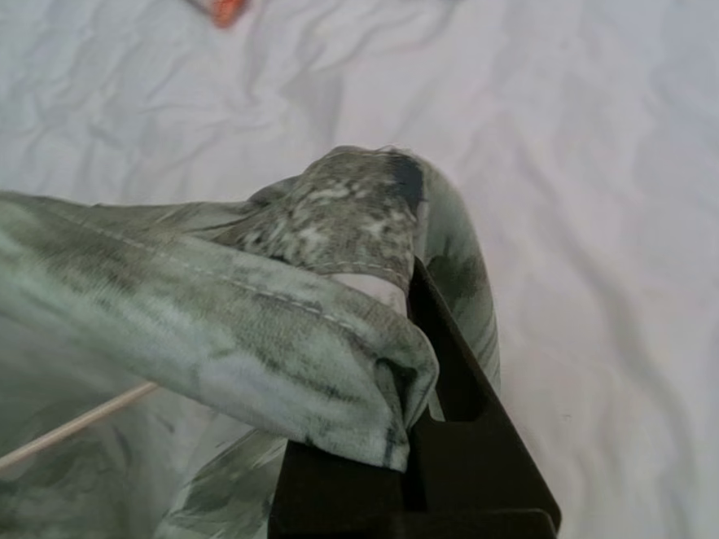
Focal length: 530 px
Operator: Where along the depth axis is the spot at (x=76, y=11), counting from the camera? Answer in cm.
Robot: 57.9 centimetres
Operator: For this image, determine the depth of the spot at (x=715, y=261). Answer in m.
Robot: 0.355 metres
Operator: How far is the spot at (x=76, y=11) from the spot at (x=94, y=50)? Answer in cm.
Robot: 6.9 centimetres
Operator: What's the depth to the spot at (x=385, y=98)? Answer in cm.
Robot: 46.4 centimetres
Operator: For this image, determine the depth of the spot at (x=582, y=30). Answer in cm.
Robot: 43.7 centimetres
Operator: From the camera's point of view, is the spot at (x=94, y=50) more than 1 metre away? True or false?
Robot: false
